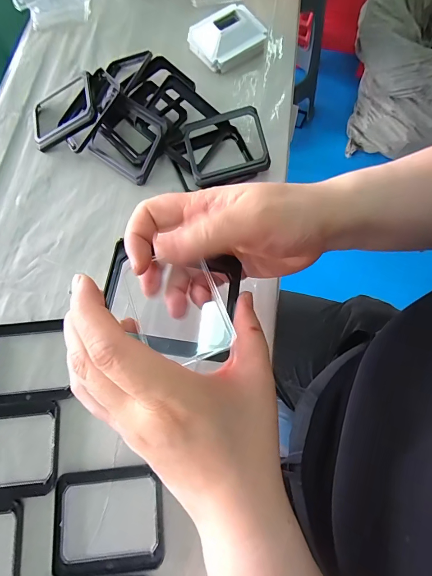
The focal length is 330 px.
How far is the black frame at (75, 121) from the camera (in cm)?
35.7
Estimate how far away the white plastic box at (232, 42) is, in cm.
38.8
